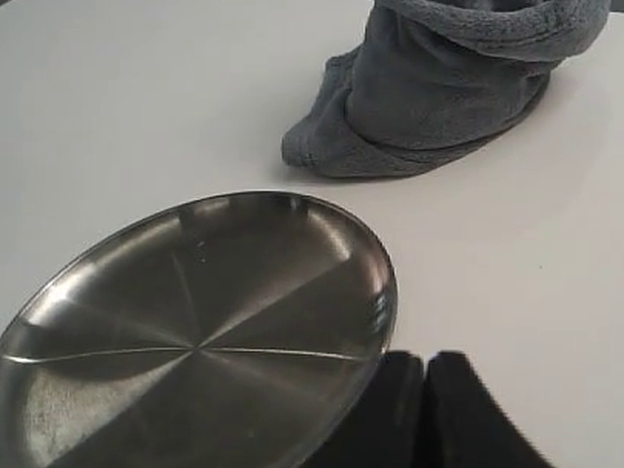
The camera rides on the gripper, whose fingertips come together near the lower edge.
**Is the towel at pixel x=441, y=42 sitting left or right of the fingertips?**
right

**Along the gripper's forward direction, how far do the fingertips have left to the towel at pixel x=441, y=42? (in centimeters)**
41 centimeters

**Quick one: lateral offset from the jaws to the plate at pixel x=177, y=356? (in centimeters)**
left 14 centimeters

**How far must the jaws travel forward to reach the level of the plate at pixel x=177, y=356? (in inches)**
12 inches

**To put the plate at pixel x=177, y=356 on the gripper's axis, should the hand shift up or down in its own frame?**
down

